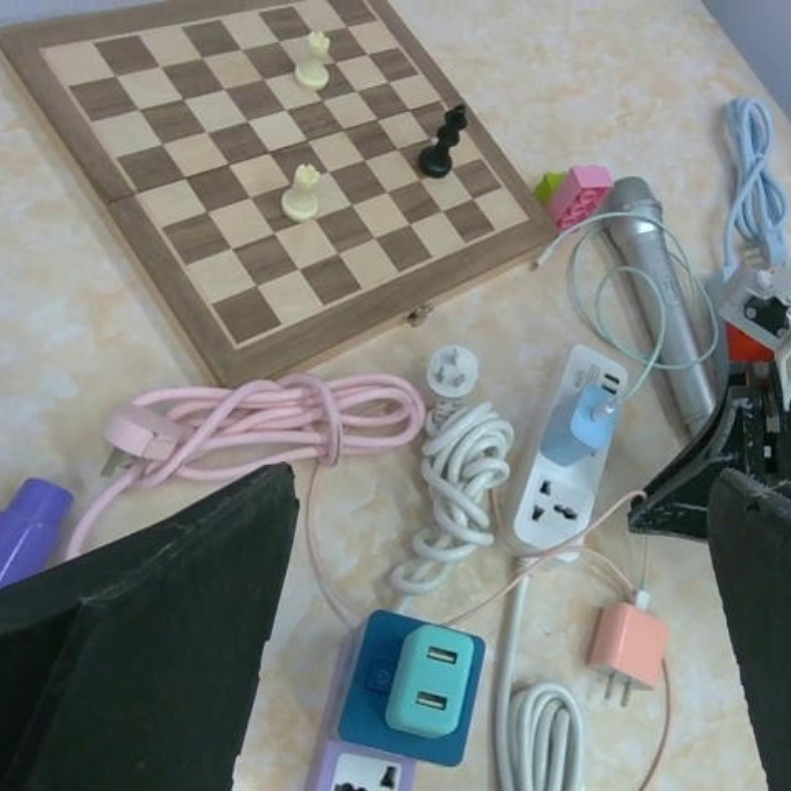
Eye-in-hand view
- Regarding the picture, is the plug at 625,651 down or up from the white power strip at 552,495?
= down
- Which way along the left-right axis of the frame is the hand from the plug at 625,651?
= left
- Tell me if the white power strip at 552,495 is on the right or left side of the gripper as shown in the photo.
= right
